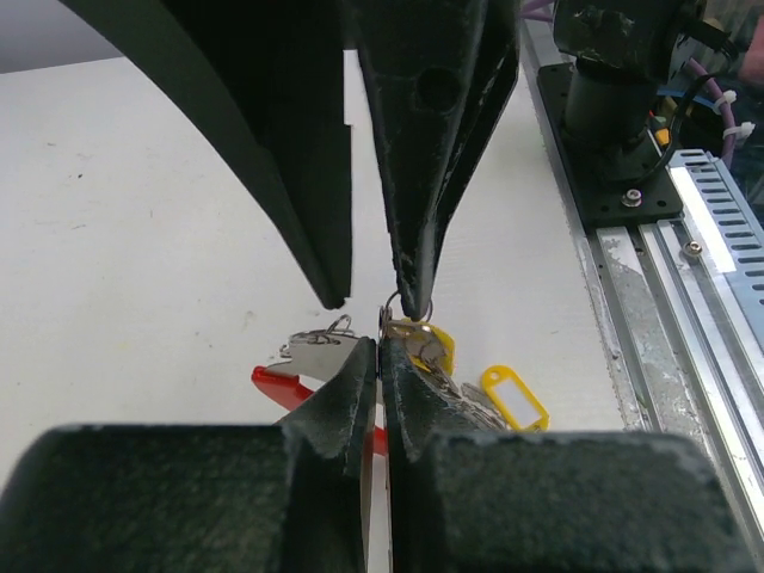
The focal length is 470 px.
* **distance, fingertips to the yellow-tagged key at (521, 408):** 15.6 cm
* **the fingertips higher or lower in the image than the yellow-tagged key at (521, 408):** higher
